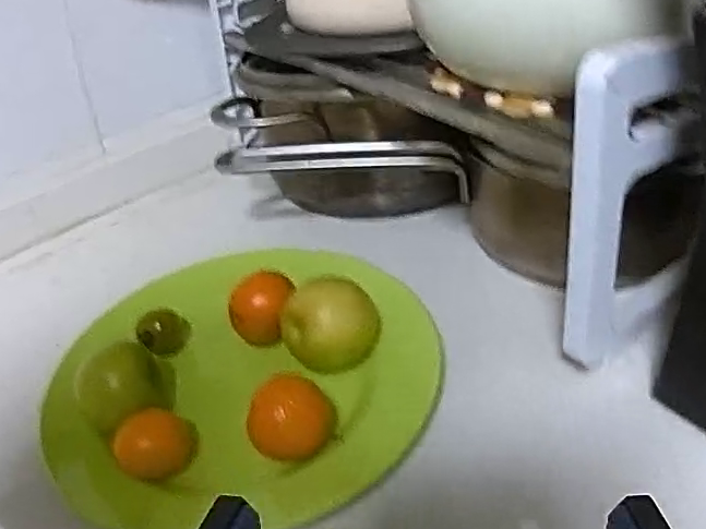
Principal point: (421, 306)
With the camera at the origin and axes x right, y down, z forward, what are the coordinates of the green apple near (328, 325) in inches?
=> (-2.1, 0.0, 13.2)
